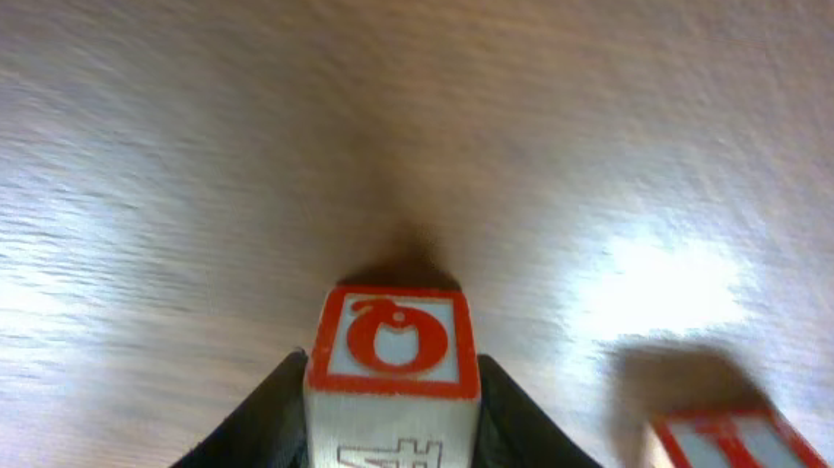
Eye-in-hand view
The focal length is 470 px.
the top block at (394, 341) width (real): 0.028m
distance from camera to the top block at (394, 341): 0.085m
